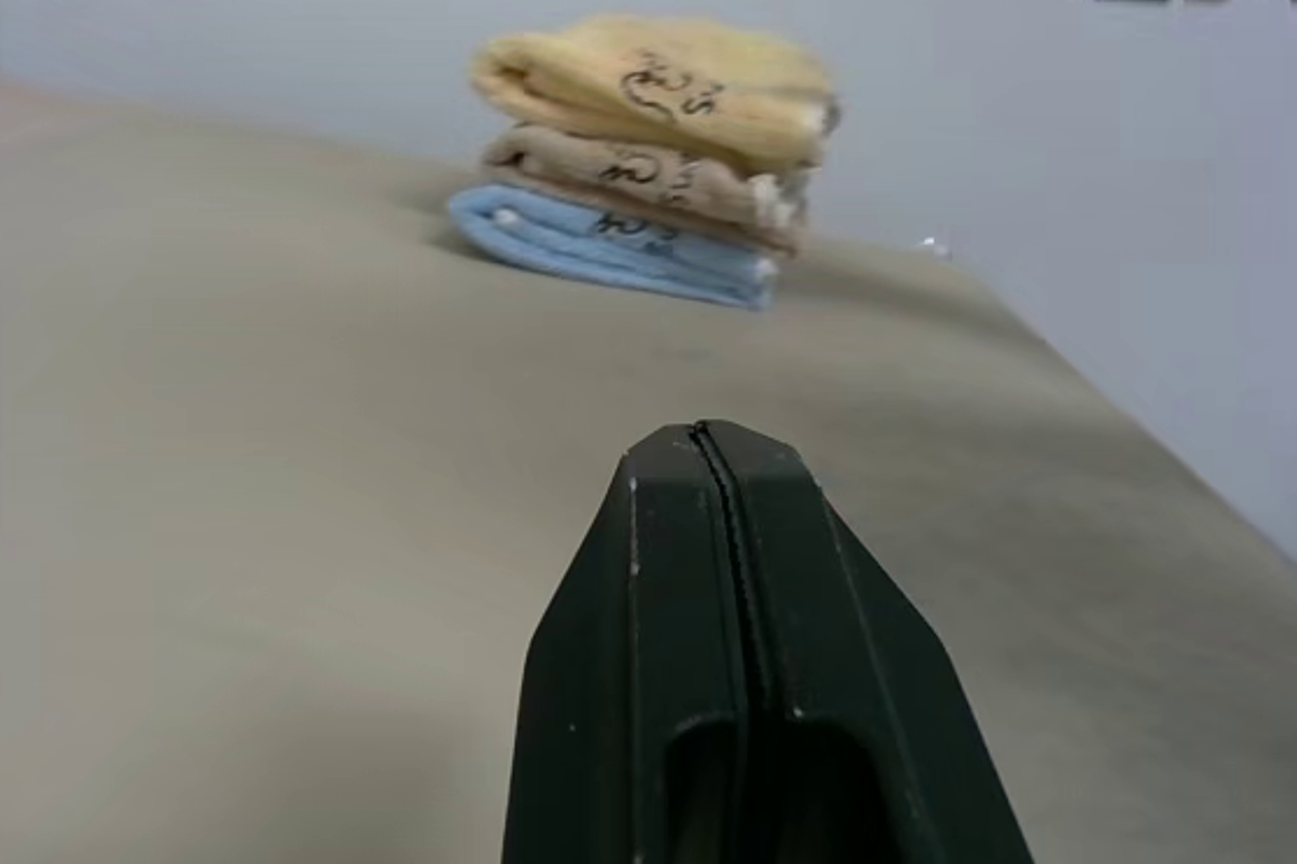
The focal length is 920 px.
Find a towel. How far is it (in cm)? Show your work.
Position in the image: (529, 229)
Edge pixels: (450, 210), (769, 290)
Span in the image = sqrt((769 - 450)^2 + (290 - 210)^2) = 329 px
Physical span ≈ 15.4 cm
Depth = focal length * physical span / span in the image = 920 * 15.4 / 329 = 43.1 cm
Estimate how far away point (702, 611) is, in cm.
6.4
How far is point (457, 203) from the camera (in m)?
0.430
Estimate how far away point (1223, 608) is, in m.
0.253
